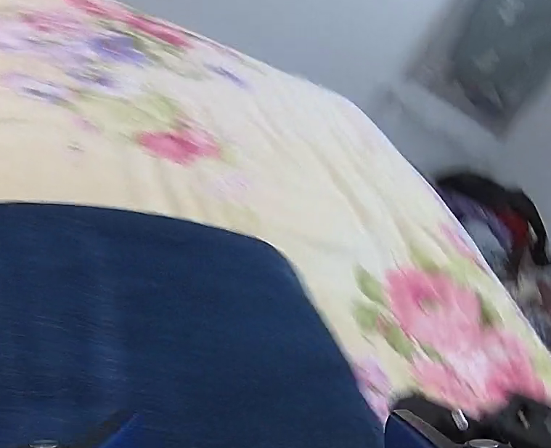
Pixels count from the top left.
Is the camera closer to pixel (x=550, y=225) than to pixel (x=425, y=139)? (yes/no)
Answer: no
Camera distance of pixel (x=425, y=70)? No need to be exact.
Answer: 246 centimetres
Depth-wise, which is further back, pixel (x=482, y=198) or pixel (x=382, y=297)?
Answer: pixel (x=482, y=198)
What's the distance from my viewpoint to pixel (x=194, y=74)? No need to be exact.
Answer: 79 centimetres
